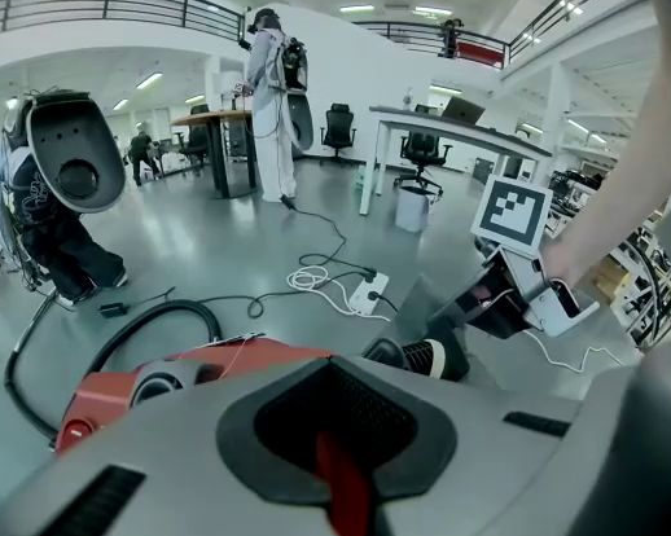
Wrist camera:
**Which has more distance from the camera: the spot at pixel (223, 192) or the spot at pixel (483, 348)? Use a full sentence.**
In terms of distance to the camera, between the spot at pixel (483, 348) and the spot at pixel (223, 192) the larger belongs to the spot at pixel (223, 192).

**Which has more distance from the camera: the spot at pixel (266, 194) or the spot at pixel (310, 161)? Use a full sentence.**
In terms of distance to the camera, between the spot at pixel (310, 161) and the spot at pixel (266, 194) the larger belongs to the spot at pixel (310, 161).

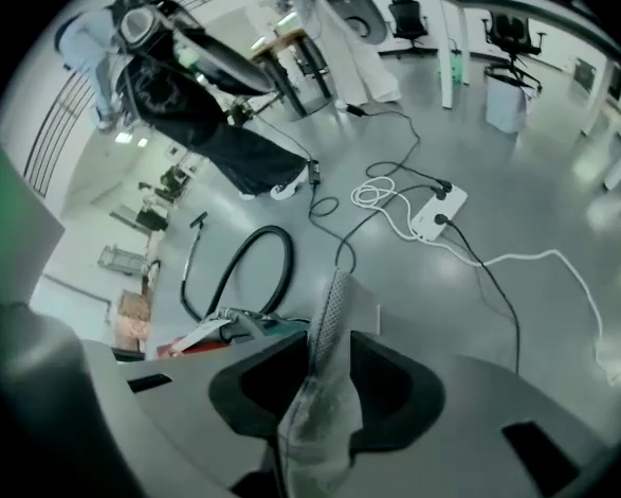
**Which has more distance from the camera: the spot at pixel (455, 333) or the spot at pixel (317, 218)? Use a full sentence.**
In terms of distance to the camera, between the spot at pixel (317, 218) and the spot at pixel (455, 333) the larger belongs to the spot at pixel (317, 218).

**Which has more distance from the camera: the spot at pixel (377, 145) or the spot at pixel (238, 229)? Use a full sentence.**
In terms of distance to the camera, between the spot at pixel (238, 229) and the spot at pixel (377, 145) the larger belongs to the spot at pixel (238, 229).

